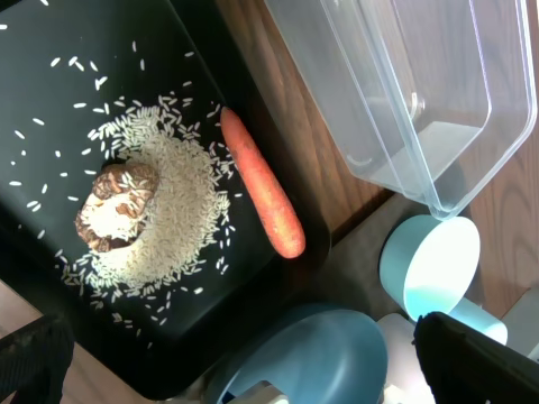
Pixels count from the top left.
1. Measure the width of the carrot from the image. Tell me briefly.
0.9 in
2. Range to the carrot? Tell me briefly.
About 11.3 in.
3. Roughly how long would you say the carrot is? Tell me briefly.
Approximately 5.2 in.
